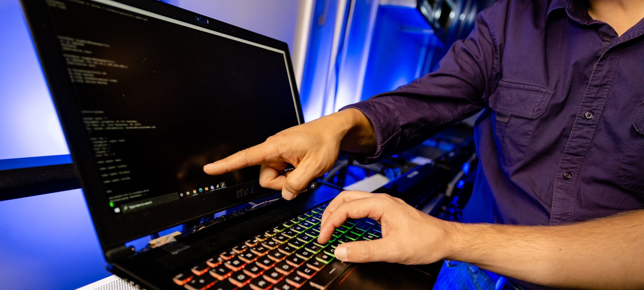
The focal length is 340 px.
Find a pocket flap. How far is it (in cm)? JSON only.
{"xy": [520, 99], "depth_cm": 59.2}
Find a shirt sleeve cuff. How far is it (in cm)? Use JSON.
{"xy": [380, 129], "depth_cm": 56.3}
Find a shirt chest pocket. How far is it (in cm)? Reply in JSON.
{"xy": [516, 117], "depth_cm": 60.4}
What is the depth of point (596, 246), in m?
0.418
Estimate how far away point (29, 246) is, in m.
0.486
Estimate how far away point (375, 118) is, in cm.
55.9
